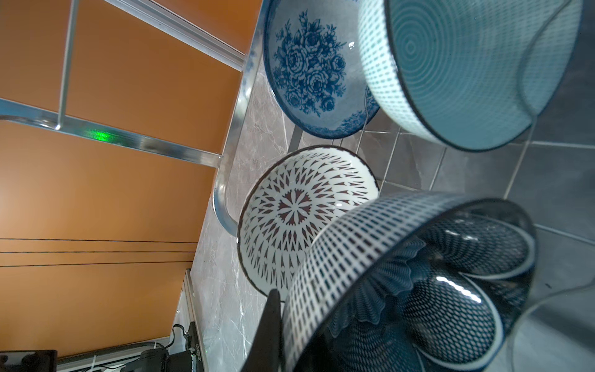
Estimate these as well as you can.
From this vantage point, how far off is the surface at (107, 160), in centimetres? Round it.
58 cm
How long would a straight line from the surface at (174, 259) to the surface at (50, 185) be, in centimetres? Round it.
39 cm
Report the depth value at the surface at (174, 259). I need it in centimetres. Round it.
76 cm
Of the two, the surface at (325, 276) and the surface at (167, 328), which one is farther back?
The surface at (167, 328)
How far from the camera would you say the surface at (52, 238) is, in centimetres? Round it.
57 cm
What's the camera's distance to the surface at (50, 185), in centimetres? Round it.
54 cm
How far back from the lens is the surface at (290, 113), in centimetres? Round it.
17 cm
